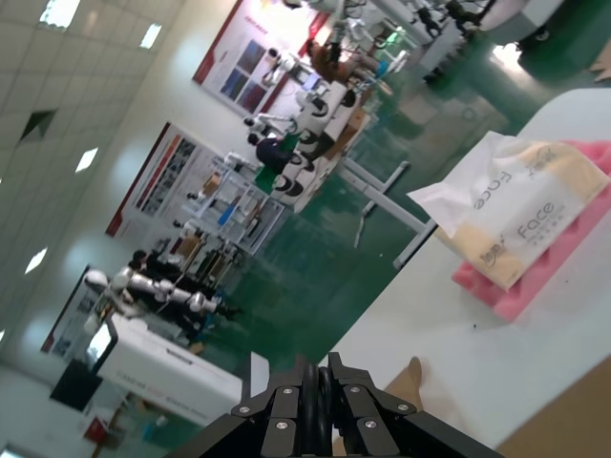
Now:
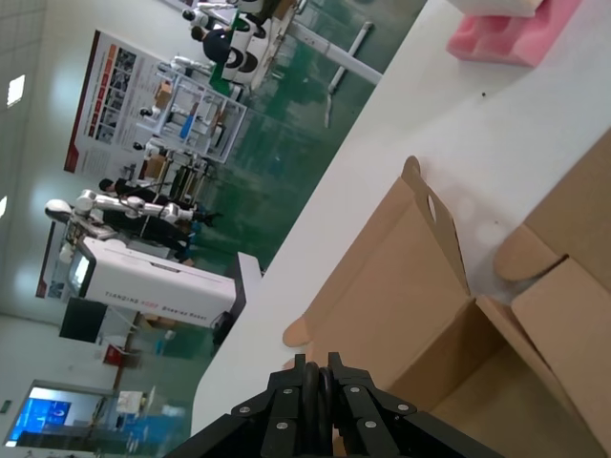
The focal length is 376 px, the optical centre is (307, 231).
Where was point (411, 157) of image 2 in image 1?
[415, 358]
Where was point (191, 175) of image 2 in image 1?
[220, 259]
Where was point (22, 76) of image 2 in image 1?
[95, 149]
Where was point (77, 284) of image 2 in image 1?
[94, 358]
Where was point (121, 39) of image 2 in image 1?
[186, 131]
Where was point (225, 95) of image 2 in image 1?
[267, 193]
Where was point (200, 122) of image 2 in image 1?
[238, 212]
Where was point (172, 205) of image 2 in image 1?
[199, 295]
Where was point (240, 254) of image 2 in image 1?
[252, 354]
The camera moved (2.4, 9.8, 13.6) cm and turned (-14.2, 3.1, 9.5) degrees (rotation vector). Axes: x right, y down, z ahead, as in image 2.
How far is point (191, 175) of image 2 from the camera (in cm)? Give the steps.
Same point in image 1: (220, 259)
Lens distortion: small
Corrected for the turn = (220, 259) rotated by (14.2, -3.1, -9.5) degrees = (196, 181)
Parallax in y = 181 - 175 = 6 px, too small to triangulate
Estimated depth ≈ 631.9 cm
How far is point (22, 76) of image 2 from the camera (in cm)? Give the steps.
Same point in image 1: (95, 149)
Lens distortion: small
Corrected for the turn = (95, 149) rotated by (14.2, -3.1, -9.5) degrees = (29, 83)
Parallax in x = 29 - 22 = 7 px, too small to triangulate
Estimated depth ≈ 545.9 cm
